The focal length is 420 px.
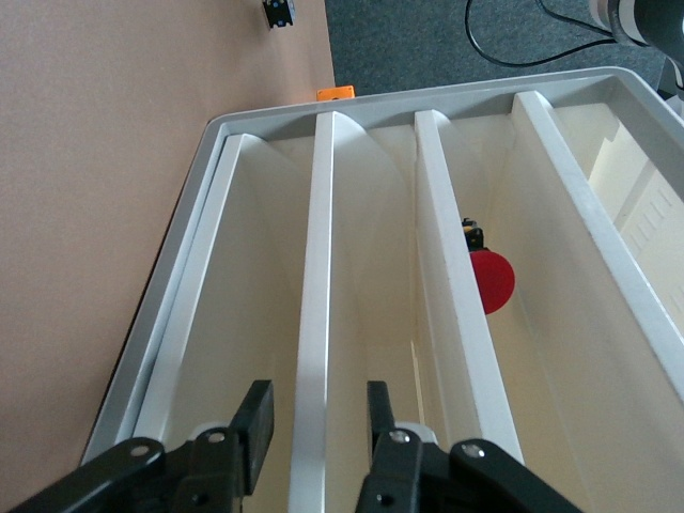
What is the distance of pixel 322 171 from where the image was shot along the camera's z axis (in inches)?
9.66

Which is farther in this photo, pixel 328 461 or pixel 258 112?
pixel 258 112

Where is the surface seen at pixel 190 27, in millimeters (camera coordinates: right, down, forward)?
(-106, -161, 283)

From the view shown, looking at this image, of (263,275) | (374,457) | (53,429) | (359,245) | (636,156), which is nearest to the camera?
(374,457)

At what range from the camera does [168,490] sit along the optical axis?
105mm

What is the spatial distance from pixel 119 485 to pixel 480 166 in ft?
0.982

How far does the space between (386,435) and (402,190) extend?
238mm

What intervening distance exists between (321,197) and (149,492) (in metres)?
0.162

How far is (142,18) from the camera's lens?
0.731ft

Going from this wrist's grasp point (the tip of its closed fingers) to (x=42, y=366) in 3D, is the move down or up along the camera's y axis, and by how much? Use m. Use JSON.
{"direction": "up", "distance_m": 0.026}

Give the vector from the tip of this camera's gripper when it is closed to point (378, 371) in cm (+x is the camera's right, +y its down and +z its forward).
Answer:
(4.8, 6.1, 29.9)

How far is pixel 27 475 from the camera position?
131 millimetres

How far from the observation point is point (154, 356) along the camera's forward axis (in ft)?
0.624

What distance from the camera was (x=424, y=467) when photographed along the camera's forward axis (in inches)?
4.28

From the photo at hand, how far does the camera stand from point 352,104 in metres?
0.288

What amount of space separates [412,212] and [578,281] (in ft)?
0.514

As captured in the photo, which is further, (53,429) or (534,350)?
(534,350)

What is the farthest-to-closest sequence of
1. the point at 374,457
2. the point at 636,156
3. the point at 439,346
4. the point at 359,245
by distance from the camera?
the point at 359,245 → the point at 636,156 → the point at 439,346 → the point at 374,457

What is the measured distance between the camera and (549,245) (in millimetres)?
239

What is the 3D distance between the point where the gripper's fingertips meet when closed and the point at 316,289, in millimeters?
56

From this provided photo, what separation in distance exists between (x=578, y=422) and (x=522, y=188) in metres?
0.148

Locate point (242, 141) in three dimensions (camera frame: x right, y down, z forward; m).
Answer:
(-0.072, -0.084, 0.289)

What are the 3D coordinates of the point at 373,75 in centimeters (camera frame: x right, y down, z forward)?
(11.6, -76.2, 169.2)

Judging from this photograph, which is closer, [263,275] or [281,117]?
[281,117]

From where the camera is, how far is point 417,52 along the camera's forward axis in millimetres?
1643

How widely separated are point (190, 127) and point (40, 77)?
0.397 feet

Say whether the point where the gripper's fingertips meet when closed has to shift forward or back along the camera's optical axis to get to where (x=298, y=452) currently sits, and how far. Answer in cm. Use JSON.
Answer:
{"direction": "back", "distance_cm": 2.0}
